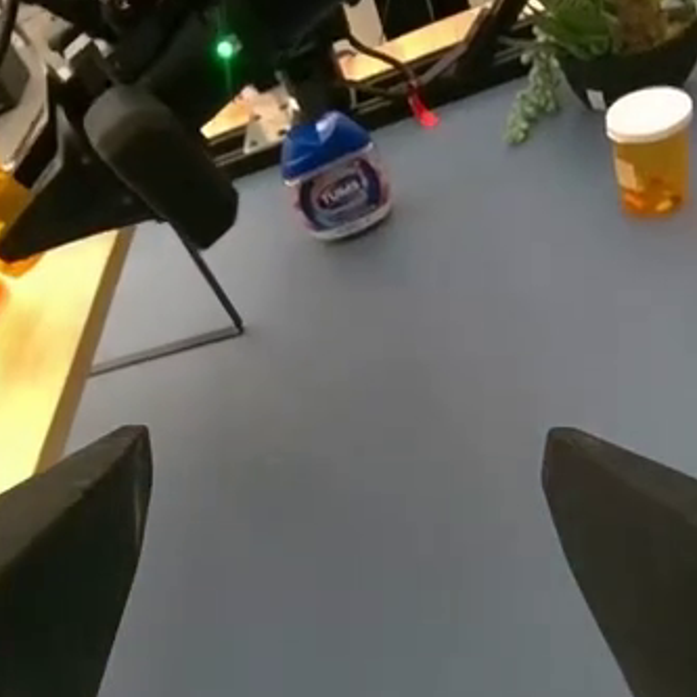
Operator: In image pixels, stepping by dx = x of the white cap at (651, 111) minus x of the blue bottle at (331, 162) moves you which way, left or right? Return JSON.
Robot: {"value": "right"}
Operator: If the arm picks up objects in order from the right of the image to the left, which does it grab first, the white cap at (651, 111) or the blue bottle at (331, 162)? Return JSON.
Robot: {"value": "the white cap"}
